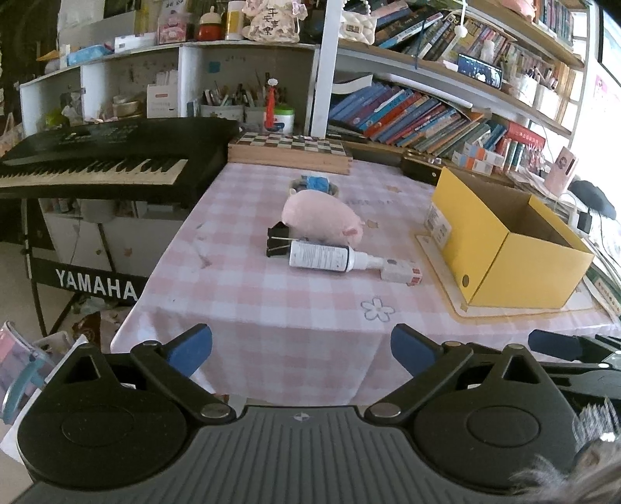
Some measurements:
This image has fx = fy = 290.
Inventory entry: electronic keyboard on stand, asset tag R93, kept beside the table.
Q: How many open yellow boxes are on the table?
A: There is one open yellow box on the table.
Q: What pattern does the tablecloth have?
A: It has a pink and white checked pattern.
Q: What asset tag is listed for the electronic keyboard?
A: R93
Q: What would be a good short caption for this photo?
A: Robot arms at a cluttered home table
Q: need distance the pink plush pig @ x=320, y=213 to the spot at pixel x=509, y=183
In cm, please.
A: 83.0 cm.
